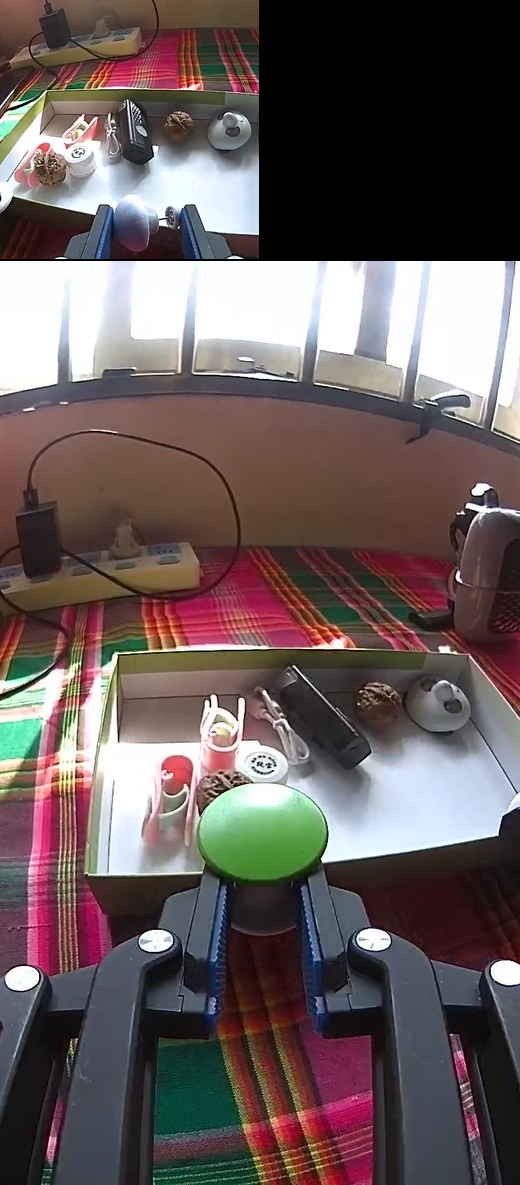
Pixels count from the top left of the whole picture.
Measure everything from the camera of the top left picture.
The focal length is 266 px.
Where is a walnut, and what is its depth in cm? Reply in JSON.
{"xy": [50, 169], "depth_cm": 21.2}
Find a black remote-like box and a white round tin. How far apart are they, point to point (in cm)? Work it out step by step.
Black remote-like box: at (135, 130), depth ≈ 23.1 cm
White round tin: at (81, 159), depth ≈ 22.6 cm
Offset across the image ≈ 5.2 cm
Depth offset = 23.1 − 22.6 = 0.5 cm
Straight-line distance = √(offset across the image² + depth offset²) = √(5.2² + 0.5²) = 5.2 cm
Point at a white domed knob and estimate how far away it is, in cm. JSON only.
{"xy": [228, 129], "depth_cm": 22.5}
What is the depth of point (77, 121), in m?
0.27
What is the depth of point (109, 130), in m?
0.26
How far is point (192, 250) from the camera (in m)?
0.09
